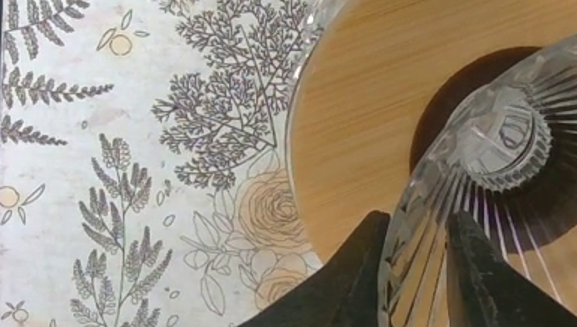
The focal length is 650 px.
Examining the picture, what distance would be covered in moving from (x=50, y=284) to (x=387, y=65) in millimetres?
187

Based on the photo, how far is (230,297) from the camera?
0.291 metres

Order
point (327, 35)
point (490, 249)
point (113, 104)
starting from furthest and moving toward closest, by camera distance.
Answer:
point (113, 104) > point (327, 35) > point (490, 249)

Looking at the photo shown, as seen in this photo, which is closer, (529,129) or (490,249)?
(490,249)

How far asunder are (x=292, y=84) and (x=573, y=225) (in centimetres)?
12.2

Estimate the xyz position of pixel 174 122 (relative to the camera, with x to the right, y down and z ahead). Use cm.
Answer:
(-4.2, -1.6, 26.1)

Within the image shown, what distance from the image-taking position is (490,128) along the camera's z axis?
177 mm

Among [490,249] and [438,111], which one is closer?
[490,249]

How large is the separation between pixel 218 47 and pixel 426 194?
115 mm

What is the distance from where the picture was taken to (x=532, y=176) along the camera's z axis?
182 mm

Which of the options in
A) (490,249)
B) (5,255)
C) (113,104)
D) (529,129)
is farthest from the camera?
(5,255)

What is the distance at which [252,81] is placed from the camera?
25.6 cm

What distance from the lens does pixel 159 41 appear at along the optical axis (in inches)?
9.80

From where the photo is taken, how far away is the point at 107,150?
264 millimetres

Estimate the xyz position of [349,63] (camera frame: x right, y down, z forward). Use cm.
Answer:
(1.5, -2.4, 15.6)

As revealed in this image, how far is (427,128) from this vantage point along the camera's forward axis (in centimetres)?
16.4

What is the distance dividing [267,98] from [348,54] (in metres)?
0.105

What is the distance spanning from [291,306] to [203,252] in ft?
0.637

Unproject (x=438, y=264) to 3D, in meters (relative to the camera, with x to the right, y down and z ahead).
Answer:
(0.040, 0.027, 0.171)

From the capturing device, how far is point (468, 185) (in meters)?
0.180

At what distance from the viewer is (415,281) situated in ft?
0.554

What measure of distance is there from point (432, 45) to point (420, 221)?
0.150ft

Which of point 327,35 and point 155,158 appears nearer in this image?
point 327,35
